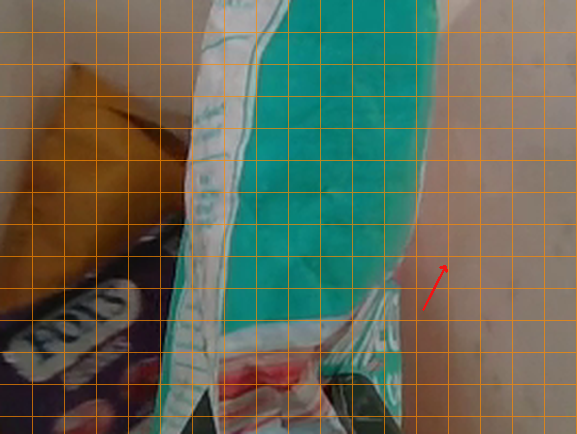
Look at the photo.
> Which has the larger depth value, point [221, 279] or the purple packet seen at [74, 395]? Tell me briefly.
the purple packet seen at [74, 395]
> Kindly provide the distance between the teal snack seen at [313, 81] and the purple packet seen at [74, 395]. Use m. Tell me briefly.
Roughly 0.173 meters in a straight line.
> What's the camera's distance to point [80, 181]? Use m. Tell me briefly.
About 0.269 meters.
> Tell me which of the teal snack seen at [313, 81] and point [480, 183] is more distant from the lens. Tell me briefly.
Farther: point [480, 183]
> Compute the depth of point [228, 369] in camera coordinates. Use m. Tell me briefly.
Looks like 0.081 meters.
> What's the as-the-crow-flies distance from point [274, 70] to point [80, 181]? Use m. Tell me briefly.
0.193 meters or so.
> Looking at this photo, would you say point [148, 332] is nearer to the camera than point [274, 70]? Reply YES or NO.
NO.
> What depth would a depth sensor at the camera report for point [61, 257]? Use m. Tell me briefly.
Around 0.264 meters.
